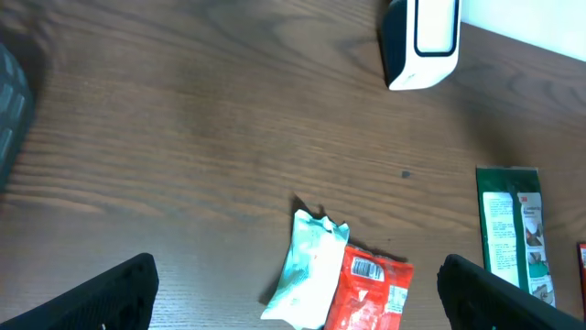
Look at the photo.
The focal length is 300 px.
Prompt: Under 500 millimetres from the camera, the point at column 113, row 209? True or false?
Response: True.

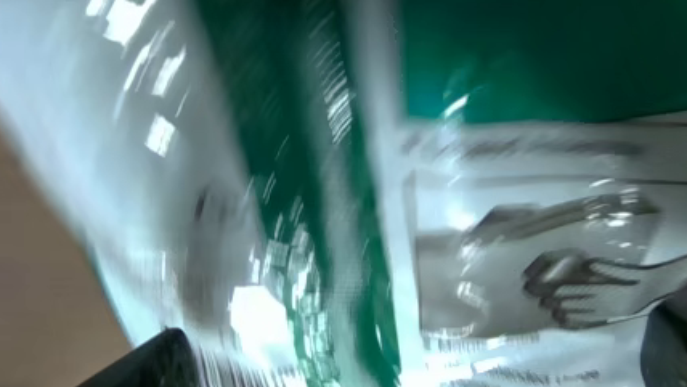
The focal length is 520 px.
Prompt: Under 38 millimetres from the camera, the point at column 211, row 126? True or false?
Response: False.

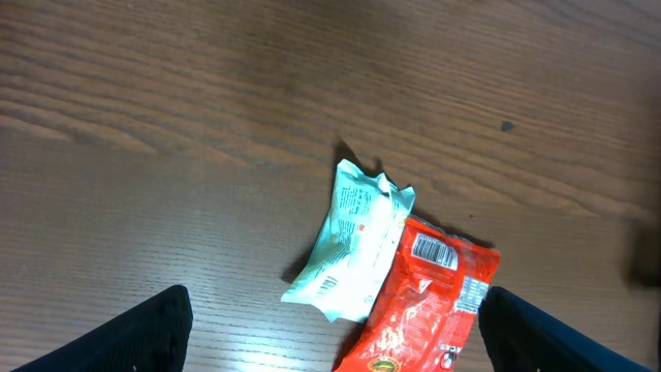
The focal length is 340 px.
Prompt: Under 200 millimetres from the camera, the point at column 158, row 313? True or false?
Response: True.

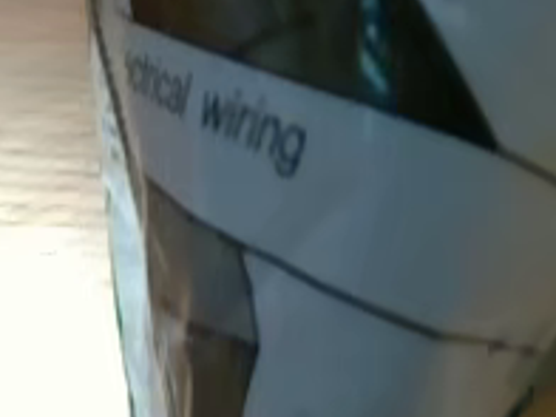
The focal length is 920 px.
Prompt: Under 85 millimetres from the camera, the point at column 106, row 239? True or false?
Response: False.

